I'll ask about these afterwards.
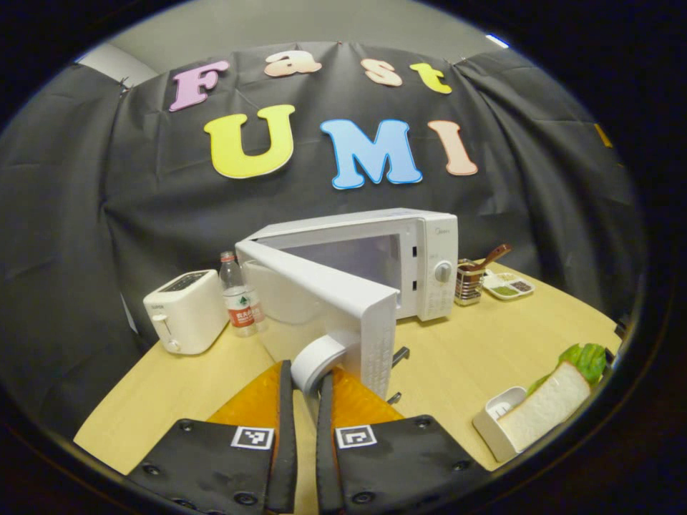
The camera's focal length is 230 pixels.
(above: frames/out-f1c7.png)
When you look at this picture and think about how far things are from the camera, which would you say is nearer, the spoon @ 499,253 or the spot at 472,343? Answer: spot at 472,343
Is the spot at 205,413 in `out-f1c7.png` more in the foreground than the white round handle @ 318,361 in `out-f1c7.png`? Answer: no
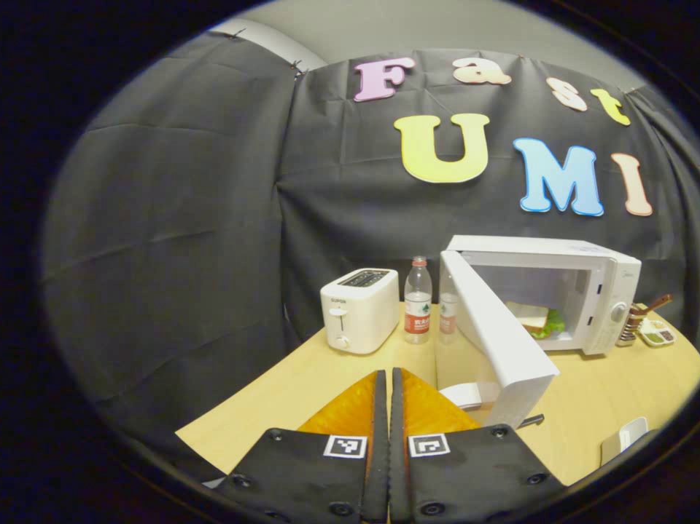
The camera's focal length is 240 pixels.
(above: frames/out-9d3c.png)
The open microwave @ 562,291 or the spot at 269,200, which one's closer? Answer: open microwave @ 562,291
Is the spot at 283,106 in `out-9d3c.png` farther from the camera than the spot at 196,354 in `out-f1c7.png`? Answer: yes
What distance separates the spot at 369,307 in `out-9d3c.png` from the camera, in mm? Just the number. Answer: 488
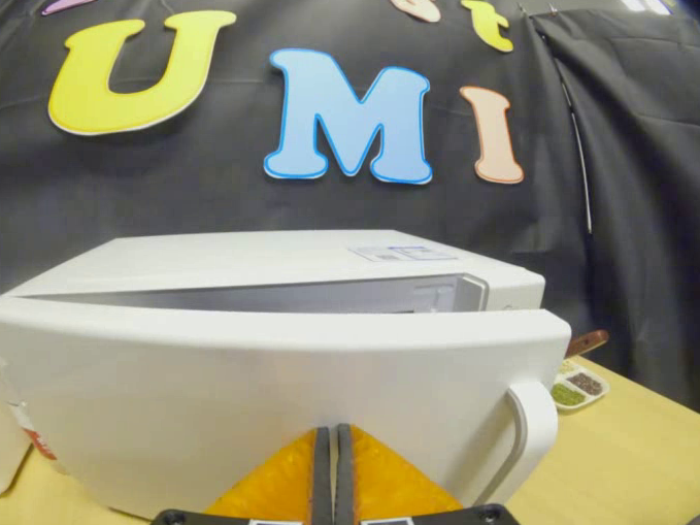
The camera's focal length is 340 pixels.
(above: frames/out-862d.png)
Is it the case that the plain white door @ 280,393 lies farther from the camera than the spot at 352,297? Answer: no
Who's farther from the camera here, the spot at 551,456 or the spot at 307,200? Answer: spot at 307,200
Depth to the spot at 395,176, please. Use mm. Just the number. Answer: 653
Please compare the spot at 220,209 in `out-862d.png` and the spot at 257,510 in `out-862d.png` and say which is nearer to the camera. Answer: spot at 257,510 in `out-862d.png`
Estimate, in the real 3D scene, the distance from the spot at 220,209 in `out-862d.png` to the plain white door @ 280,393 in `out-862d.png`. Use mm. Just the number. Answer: 466
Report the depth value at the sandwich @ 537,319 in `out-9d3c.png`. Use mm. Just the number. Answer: 364
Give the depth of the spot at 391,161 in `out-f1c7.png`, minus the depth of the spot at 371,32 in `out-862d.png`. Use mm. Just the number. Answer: 206
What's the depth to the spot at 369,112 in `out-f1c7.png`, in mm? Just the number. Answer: 749
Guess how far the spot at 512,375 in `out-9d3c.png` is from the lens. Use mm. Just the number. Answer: 79
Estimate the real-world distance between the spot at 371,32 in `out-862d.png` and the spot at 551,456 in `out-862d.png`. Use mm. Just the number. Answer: 967
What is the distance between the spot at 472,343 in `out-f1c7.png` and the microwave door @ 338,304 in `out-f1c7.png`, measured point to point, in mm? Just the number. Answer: 416
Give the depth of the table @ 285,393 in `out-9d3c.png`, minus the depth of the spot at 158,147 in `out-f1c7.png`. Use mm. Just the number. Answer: -203
